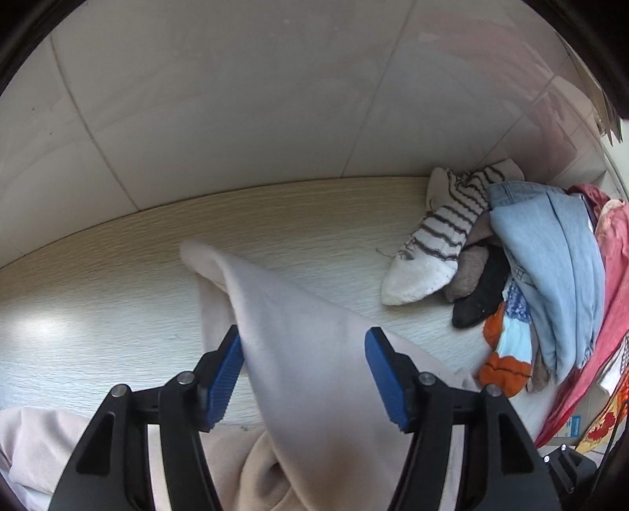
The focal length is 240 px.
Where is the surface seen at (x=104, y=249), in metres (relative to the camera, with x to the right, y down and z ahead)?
(-0.189, -0.017, 0.166)

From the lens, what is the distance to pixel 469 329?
192 mm

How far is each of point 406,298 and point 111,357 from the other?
0.249 metres

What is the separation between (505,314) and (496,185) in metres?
0.147

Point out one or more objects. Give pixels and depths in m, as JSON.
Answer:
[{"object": "brown-striped white sock", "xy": [429, 251], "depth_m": 0.182}]

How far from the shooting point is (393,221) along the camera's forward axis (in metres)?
0.217

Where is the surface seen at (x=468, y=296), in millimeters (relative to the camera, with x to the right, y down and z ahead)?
(145, 26, 180)

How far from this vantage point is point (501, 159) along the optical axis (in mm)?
222

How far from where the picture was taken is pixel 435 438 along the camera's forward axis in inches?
1.81

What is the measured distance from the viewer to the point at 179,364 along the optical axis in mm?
152

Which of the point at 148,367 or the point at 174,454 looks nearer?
the point at 174,454

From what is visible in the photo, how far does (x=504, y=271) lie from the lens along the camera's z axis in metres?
0.185

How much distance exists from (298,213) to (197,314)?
0.119 meters

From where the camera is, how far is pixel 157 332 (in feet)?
0.513

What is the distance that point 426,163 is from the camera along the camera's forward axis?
0.725 ft

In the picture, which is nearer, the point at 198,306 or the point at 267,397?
the point at 267,397

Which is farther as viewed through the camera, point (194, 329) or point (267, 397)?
point (194, 329)

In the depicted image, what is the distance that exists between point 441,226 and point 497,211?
0.228ft
